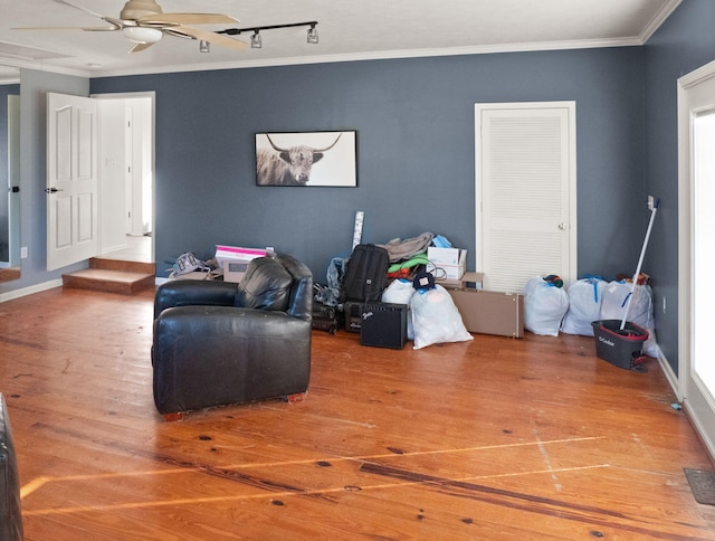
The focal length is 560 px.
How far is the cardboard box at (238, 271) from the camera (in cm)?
583.2
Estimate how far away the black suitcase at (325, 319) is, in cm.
506.6
